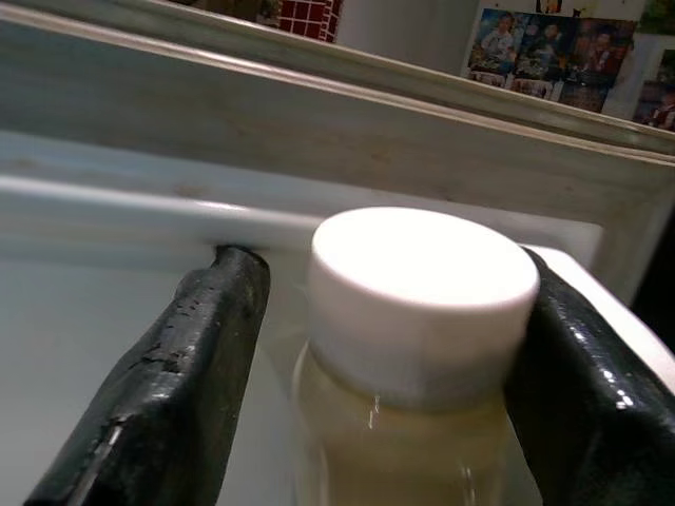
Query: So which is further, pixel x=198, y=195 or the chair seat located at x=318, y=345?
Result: No chair seat in view, so I can't say.
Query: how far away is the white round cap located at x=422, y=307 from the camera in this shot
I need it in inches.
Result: Looks like 2.4 in.
